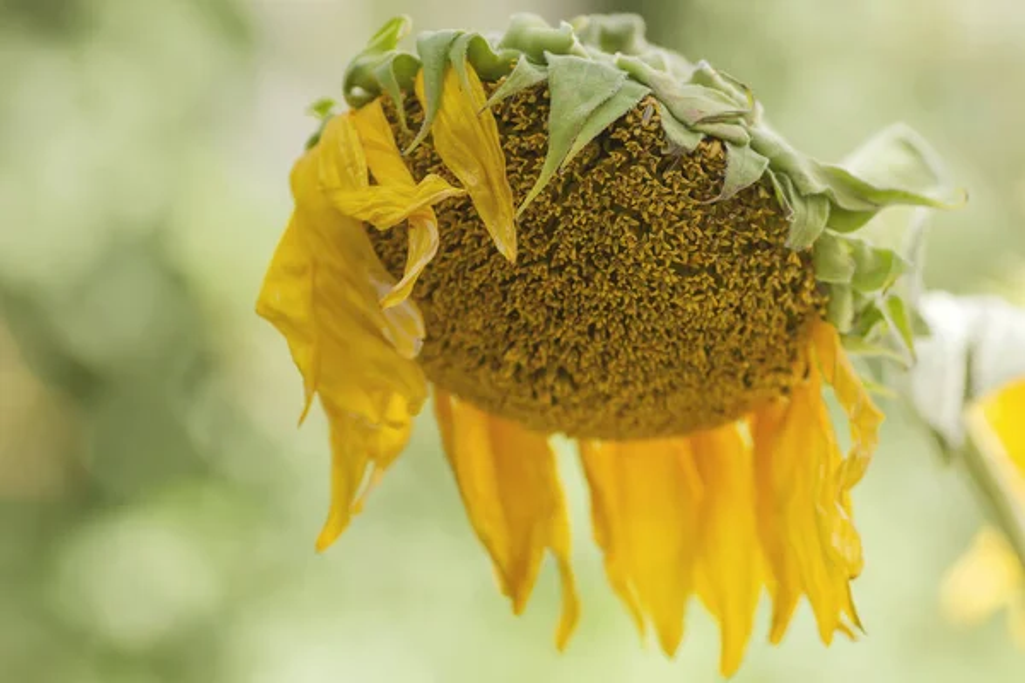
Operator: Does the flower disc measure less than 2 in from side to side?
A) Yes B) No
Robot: B
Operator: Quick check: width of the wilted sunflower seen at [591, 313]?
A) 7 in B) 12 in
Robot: A
